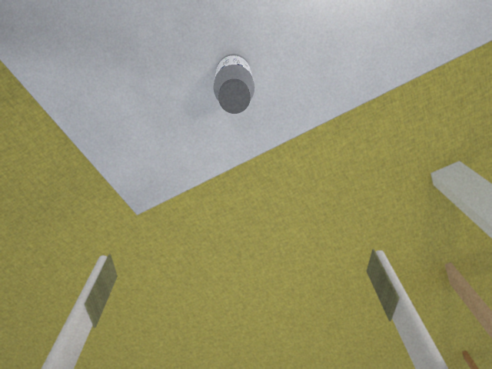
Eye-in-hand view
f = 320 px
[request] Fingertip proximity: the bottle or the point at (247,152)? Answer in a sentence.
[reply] The bottle is closer.
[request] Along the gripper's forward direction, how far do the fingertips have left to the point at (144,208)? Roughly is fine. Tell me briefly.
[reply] Estimated 33 cm.
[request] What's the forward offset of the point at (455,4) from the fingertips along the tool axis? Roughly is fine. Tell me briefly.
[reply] Still 34 cm.
